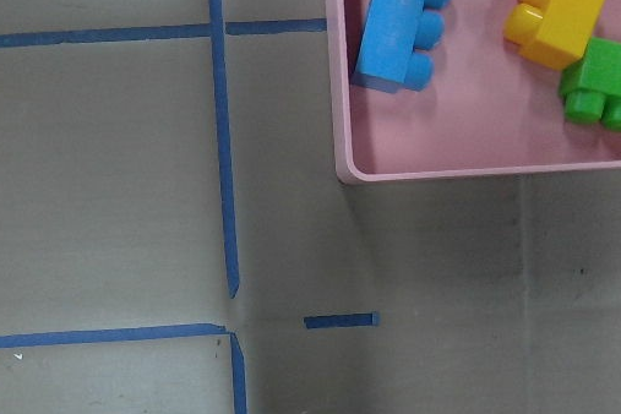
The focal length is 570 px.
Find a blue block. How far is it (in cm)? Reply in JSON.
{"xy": [403, 23], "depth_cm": 42.3}
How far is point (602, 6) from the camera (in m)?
0.446
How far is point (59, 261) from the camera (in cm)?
45.6
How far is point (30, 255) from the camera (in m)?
0.455
